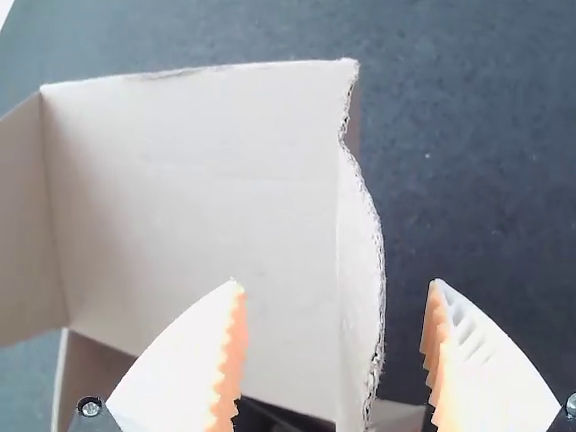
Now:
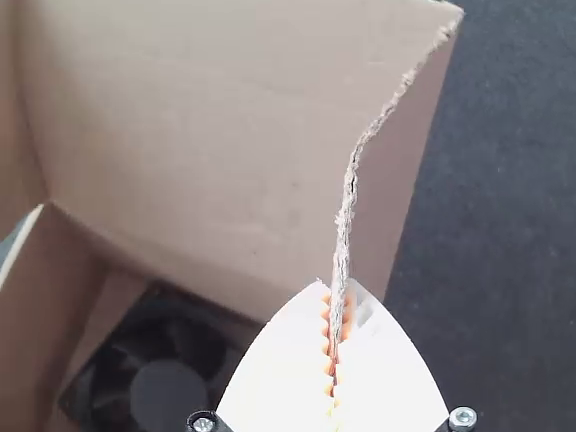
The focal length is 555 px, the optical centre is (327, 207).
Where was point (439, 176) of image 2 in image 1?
[470, 180]
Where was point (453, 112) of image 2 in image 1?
[475, 102]
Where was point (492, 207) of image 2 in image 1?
[532, 202]
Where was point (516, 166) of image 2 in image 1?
[553, 147]
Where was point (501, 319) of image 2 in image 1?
[556, 328]
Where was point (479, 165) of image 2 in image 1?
[512, 156]
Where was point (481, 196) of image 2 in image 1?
[519, 192]
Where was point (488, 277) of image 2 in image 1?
[537, 284]
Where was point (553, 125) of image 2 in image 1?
out of view
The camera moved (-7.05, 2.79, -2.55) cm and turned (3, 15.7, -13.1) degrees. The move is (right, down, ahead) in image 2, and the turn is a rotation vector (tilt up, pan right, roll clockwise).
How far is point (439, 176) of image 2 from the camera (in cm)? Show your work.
Match in image 1: (470, 180)
Lens distortion: small
Without the rotation = (470, 180) rotated by (-3, -15.7, 13.1) degrees = (315, 224)
Parallax in x = 315 - 439 = -124 px
Pixels from centre = 315 - 327 = -12 px
Depth = (focal length × move right - pixels from centre × move ahead) / parallax = (555 × (-7.05) - (-12) × (-2.55)) / (-124) = (-3912.75 - 30.6) / (-124) = -3943.35 / (-124) = 31.8 cm
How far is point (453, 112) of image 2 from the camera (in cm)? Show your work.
Match in image 1: (475, 102)
Lens distortion: too large to triangulate
Estimated depth ≈ 34.1 cm
